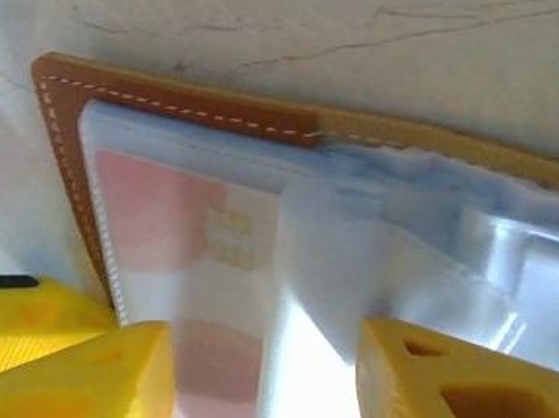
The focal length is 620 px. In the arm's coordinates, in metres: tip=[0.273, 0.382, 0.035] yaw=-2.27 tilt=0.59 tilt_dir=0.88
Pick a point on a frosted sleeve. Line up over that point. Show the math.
Frosted sleeve: pixel (183, 245)
Where the gripper would land: (293, 318)
Gap right in the image ≈ -0.021 m
Gap up in the image ≈ 0.007 m
Image right, in the arm's axes = (cos(yaw), sin(yaw)) = (cos(-2.27), sin(-2.27)) = (-0.644, -0.765)
Image up, in the arm's axes = (-sin(yaw), cos(yaw)) = (0.765, -0.644)
Move = gap right * image right + gap up * image up = -0.021 * (-0.644, -0.765) + 0.007 * (0.765, -0.644) = (0.019, 0.012) m
Goal = tip + move = (0.273, 0.382) + (0.019, 0.012) = (0.292, 0.394) m
Distance to move = sqrt(0.019^2 + 0.012^2) = 0.022 m
Lined up before moving (within 0.02 m)? 0.022 >= 0.02, so no
